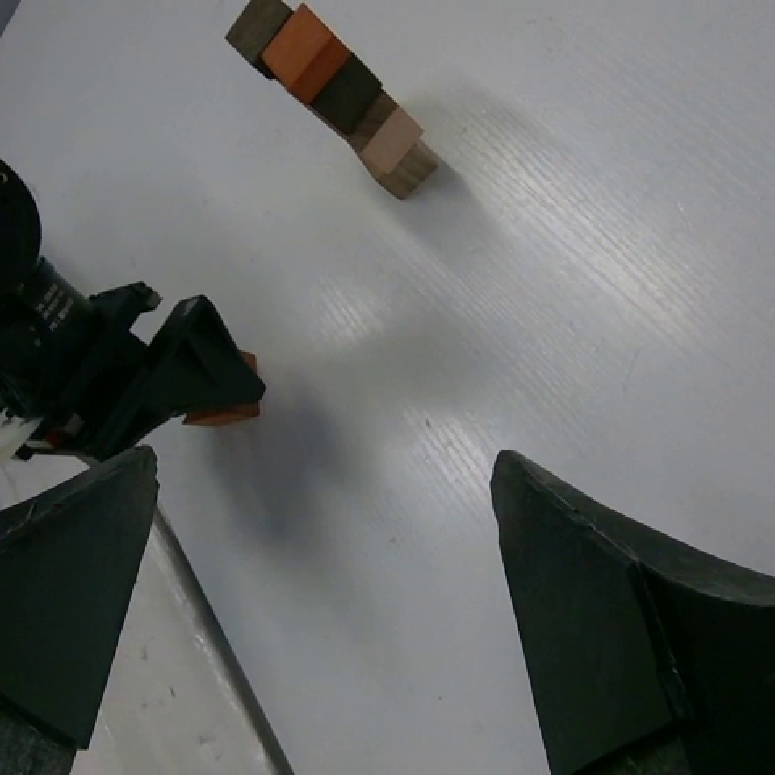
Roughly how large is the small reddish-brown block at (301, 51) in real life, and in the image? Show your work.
Real span ≈ 3.1 cm
Opposite edges: (280, 30), (329, 80)
Span in pixels = √((329 - 280)² + (80 - 30)²) = 70 px
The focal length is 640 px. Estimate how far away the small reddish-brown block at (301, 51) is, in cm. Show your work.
Depth = focal length · real span / span in pixels = 640 · 3.1 / 70 = 28.3 cm
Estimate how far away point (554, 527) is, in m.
0.103
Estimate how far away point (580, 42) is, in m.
0.331
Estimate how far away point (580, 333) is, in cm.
31.2
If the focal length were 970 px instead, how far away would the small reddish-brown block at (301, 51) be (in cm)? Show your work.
Depth = focal length · real span / span in pixels = 970 · 3.1 / 70 = 43.0 cm
